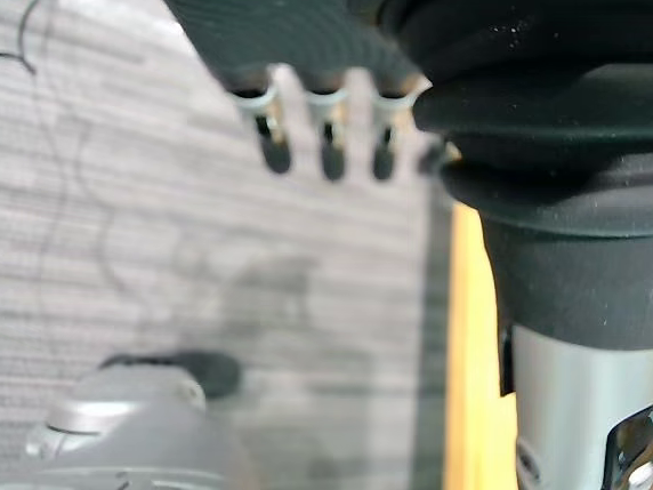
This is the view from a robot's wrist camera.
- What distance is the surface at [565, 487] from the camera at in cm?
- 7.7 cm
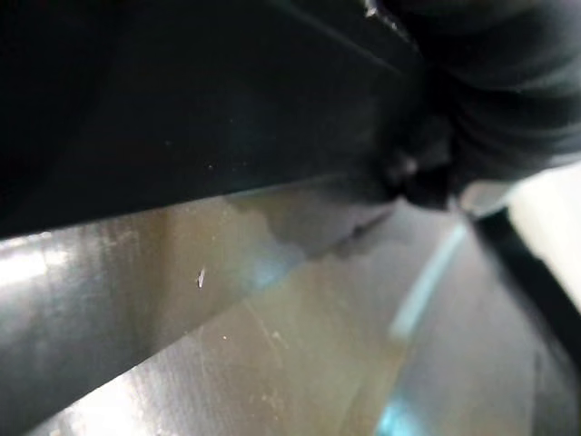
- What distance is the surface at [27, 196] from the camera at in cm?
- 4.6 cm
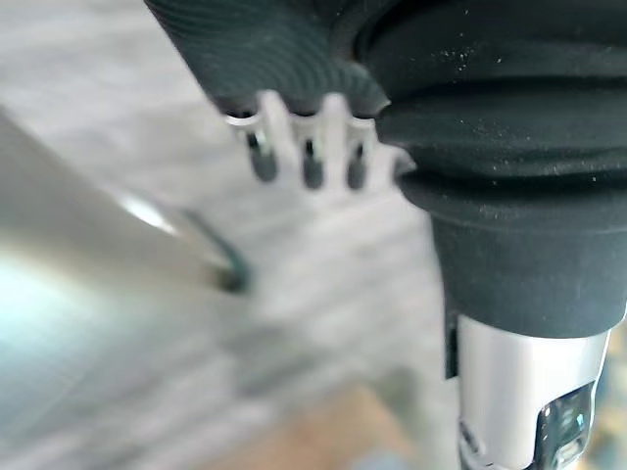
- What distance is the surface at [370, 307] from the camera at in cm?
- 62.9 cm
